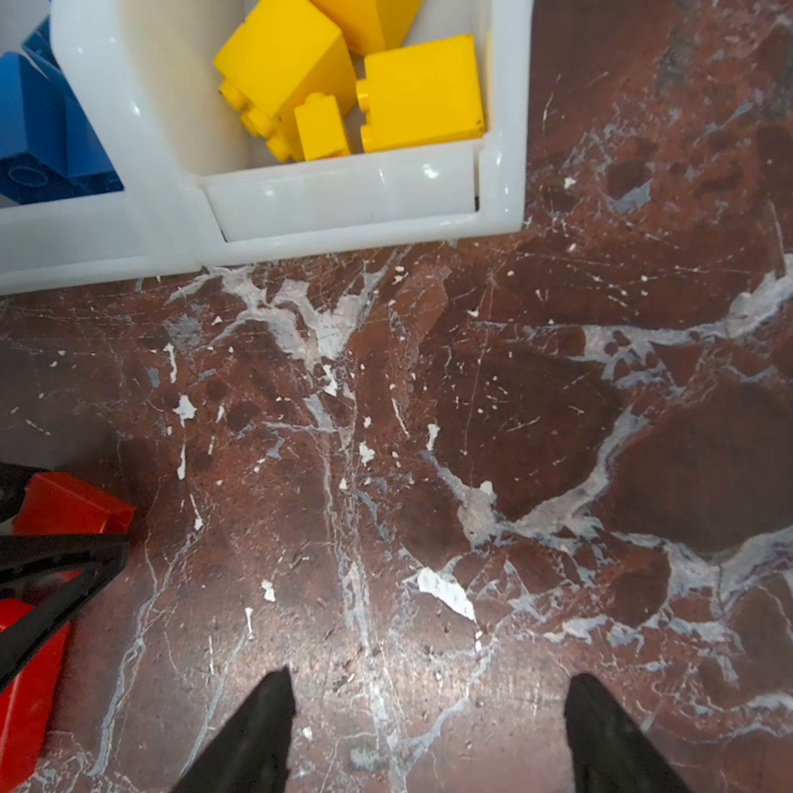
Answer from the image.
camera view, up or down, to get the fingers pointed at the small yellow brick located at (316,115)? up
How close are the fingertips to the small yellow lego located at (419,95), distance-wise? 0.172 m
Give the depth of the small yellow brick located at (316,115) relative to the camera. 0.168 m
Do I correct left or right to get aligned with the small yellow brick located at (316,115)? left
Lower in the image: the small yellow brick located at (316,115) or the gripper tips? the gripper tips
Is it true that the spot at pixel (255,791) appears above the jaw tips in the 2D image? no
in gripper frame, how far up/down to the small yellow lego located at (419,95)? 0.109 m up
